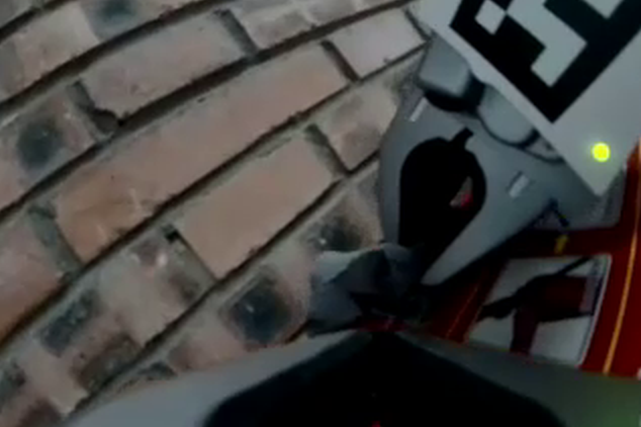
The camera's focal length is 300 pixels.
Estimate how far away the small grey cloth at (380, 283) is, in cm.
17.1
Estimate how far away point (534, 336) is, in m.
0.11
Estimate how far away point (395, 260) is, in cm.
15.8
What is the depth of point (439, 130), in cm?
14.6
